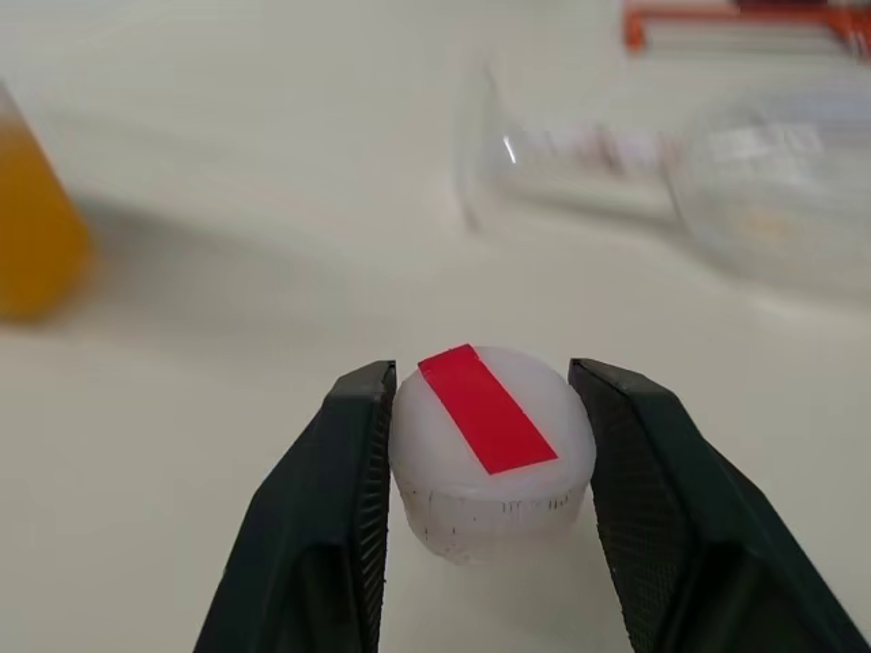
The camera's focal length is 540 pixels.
estimated width of the red-and-white cap at x=491, y=448 - 3.2cm.
